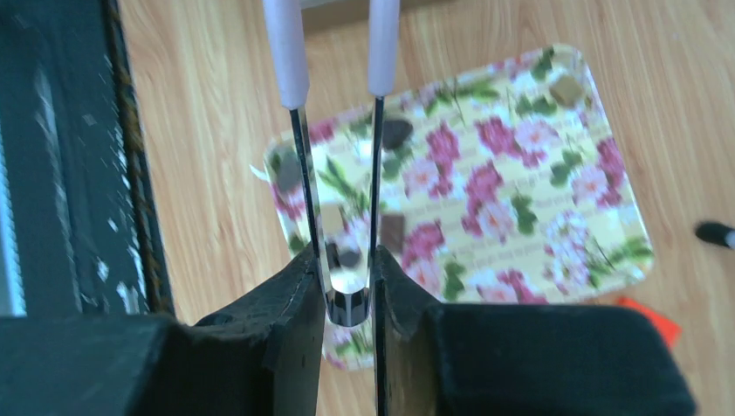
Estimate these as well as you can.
range to the spot at (120,279):
0.35 metres
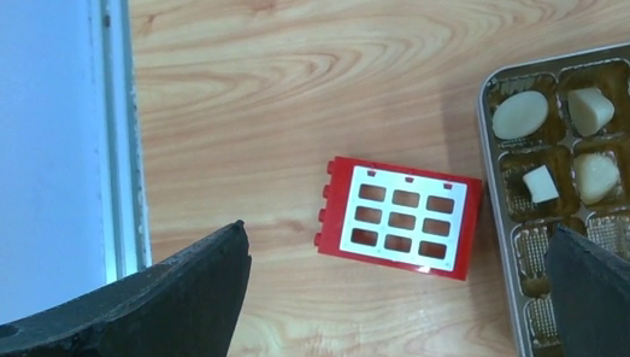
range to the spot at (294,268):
0.38 metres
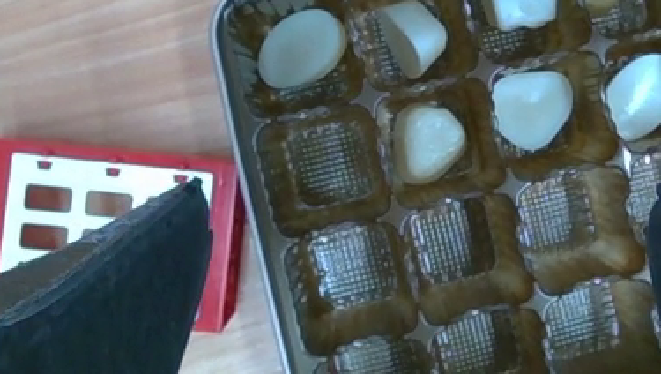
range to the spot at (275,62):
0.28 metres
